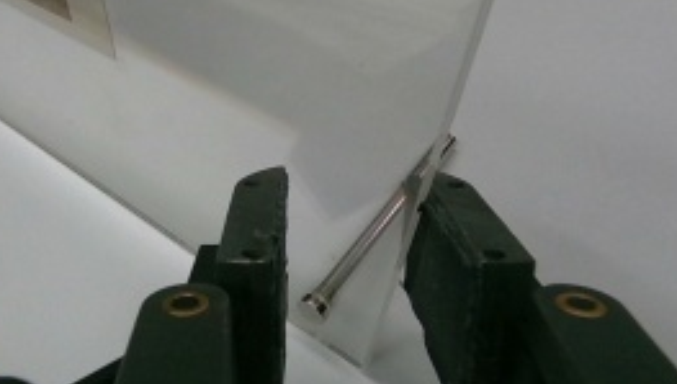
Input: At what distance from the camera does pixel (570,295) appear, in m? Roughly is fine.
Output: 0.07 m
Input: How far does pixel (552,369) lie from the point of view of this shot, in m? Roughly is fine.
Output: 0.07 m
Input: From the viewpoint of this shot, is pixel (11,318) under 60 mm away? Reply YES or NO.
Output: NO
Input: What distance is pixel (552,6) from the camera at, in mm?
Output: 197 mm
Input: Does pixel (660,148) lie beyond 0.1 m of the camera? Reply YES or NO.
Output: YES
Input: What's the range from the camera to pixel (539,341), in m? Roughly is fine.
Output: 0.07 m
